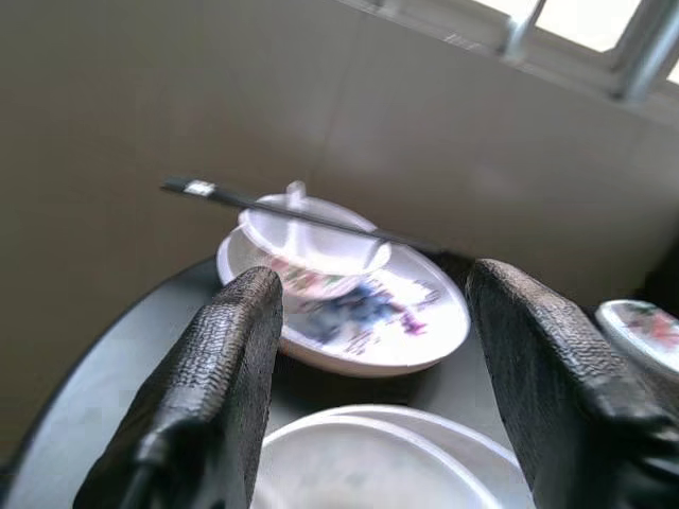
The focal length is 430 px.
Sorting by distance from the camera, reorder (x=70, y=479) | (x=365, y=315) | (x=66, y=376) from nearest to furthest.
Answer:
(x=70, y=479), (x=66, y=376), (x=365, y=315)

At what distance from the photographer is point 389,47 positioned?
483mm

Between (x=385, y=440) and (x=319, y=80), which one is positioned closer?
(x=385, y=440)

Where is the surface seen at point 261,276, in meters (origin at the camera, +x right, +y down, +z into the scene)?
(-0.017, 0.006, 0.092)

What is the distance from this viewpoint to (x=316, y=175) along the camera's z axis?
0.549 metres

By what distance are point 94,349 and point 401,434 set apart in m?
0.198

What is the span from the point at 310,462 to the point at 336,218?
267 mm

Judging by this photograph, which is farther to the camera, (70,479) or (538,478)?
(70,479)

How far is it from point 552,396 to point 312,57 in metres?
0.485

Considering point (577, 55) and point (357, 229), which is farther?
point (577, 55)

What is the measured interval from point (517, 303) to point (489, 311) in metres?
0.014

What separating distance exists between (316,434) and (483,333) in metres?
0.137

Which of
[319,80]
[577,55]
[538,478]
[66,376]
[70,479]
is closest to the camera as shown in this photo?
[538,478]

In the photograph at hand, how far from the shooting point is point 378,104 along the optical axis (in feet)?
1.680

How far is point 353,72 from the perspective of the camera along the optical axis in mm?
493

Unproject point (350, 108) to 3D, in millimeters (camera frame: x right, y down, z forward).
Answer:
(15, -171, 512)

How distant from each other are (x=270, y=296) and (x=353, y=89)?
0.460 metres

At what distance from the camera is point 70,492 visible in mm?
195

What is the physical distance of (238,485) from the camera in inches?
2.53

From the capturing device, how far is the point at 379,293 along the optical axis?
16.68 inches

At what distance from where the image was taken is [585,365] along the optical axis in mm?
60

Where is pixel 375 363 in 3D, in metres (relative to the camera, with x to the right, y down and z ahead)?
(0.024, 0.074, 0.280)

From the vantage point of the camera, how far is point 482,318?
0.094m
